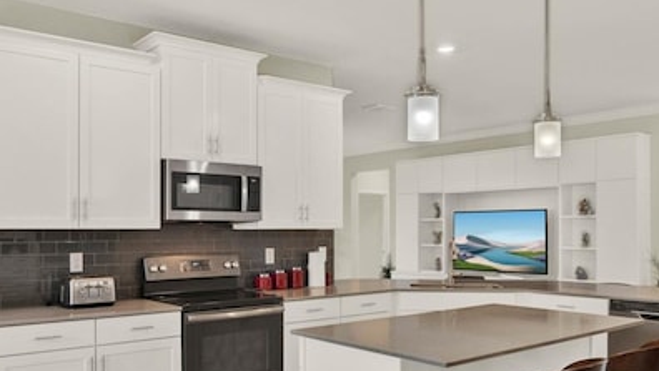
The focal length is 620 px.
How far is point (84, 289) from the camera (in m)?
3.684
